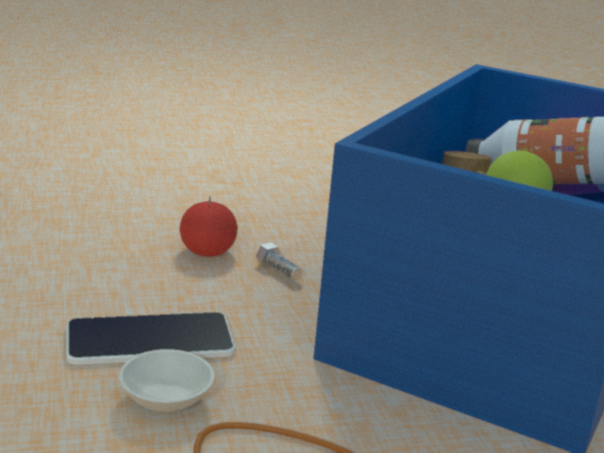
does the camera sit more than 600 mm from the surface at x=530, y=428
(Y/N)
Y
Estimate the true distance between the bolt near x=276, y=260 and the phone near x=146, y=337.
Approximately 208 mm.
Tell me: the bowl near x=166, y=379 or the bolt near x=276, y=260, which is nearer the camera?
That would be the bowl.
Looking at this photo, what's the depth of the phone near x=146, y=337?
Estimated at 888 mm.
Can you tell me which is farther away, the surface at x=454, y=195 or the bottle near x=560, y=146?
The bottle near x=560, y=146 is the farther one.
